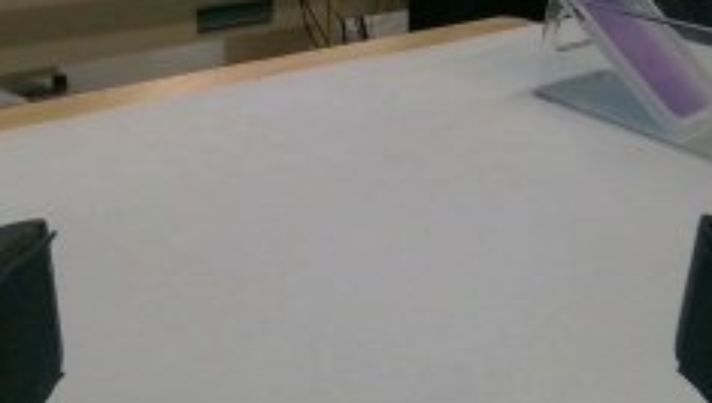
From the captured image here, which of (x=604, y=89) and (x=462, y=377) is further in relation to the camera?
(x=604, y=89)

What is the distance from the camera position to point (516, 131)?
0.429m

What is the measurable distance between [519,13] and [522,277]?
1.152 m

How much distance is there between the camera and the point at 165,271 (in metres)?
0.276

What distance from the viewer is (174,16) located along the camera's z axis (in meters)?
1.504

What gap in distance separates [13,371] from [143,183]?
27.7cm

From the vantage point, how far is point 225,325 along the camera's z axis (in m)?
0.250

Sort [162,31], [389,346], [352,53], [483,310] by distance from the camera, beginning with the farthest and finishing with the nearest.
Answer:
[162,31] → [352,53] → [483,310] → [389,346]

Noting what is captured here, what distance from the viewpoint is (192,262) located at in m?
0.284

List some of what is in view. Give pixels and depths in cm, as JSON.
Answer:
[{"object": "iridescent phone case", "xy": [634, 28], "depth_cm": 44.8}]

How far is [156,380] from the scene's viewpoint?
0.728 ft

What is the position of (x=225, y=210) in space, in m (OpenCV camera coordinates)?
(-0.065, 0.005, 0.323)

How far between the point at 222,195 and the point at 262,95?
144mm

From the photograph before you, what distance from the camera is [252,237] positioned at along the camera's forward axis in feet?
0.999

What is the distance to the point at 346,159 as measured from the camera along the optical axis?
0.382 metres

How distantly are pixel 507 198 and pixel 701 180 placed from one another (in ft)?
0.381

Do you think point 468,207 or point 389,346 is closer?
point 389,346

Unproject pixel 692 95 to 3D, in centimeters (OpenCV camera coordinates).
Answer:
(21.5, -6.8, 44.2)
